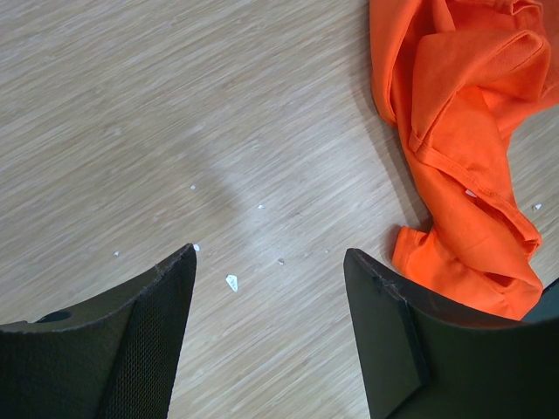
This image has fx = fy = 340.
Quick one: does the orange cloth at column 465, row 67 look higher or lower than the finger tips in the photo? higher
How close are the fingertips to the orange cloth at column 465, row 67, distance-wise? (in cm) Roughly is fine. 21
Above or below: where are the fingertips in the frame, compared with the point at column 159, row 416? above
